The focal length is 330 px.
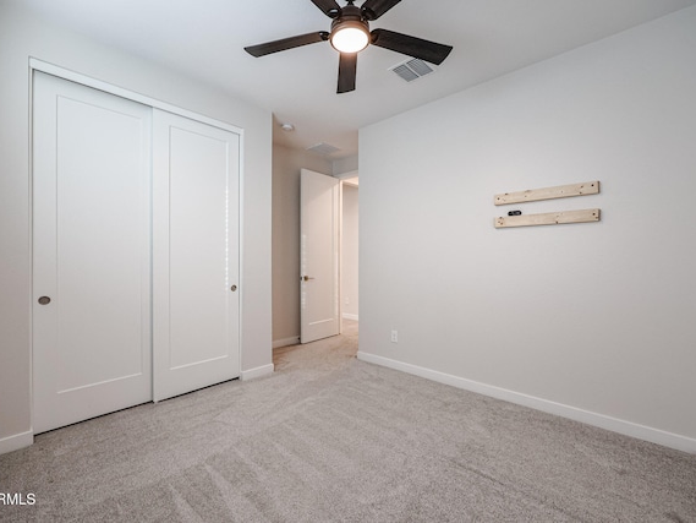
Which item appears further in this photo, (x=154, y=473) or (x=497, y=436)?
(x=497, y=436)

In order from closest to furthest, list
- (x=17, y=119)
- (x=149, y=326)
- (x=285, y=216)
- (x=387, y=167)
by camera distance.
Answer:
(x=17, y=119) → (x=149, y=326) → (x=387, y=167) → (x=285, y=216)

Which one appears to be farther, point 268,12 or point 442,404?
point 442,404

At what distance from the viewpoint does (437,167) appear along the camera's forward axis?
3.19m

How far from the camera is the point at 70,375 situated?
220cm

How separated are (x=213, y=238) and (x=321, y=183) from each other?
2.09m

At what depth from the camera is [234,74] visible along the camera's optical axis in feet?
8.81

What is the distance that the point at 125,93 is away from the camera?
2408 millimetres

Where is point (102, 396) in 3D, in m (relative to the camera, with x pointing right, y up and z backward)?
(-1.79, -0.98, -2.35)

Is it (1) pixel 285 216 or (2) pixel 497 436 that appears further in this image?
(1) pixel 285 216

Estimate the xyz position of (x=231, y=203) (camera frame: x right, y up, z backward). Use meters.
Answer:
(-1.09, 0.54, -3.04)

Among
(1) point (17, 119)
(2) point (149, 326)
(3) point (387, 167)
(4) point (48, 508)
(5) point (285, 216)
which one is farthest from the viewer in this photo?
(5) point (285, 216)

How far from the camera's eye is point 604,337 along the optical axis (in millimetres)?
2326

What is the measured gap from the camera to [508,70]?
8.87 feet

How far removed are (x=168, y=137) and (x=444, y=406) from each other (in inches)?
122

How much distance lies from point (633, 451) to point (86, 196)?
3906mm

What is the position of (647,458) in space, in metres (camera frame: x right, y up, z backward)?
(1.75, -1.15, -1.98)

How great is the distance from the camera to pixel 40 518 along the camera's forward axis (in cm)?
143

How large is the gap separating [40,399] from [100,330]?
52 cm

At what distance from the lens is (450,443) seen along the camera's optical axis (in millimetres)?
2098

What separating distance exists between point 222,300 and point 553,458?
2.69 m

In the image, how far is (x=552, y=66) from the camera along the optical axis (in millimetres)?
2526

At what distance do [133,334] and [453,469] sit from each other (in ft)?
7.90
